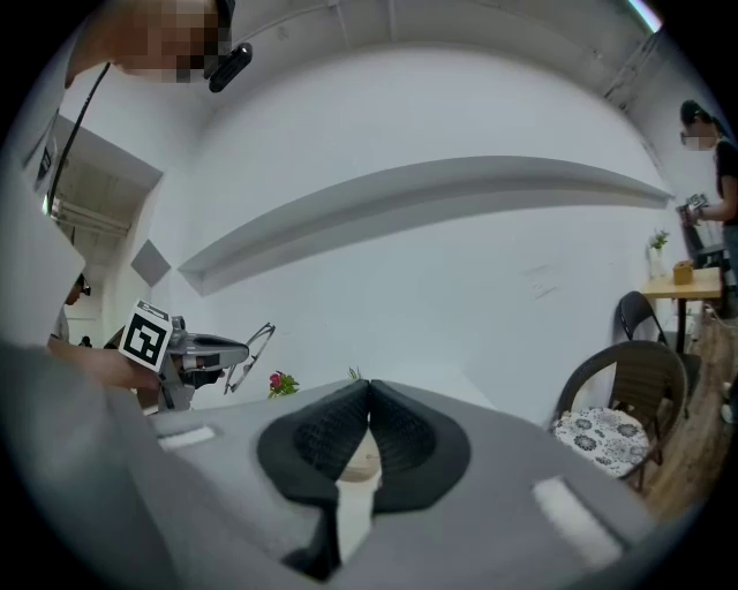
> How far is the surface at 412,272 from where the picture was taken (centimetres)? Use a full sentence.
The z-distance from the camera to the surface at 412,272 is 63 cm.
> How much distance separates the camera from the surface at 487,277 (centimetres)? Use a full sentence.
The distance from the camera to the surface at 487,277 is 59 cm.
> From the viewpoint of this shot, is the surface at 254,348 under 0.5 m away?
No.
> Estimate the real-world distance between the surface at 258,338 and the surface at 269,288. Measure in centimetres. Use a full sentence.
The distance from the surface at 258,338 to the surface at 269,288 is 23 cm.
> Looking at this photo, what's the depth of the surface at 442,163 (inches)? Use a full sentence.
The estimated depth of the surface at 442,163 from the camera is 19 in.
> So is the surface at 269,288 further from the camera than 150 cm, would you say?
No.
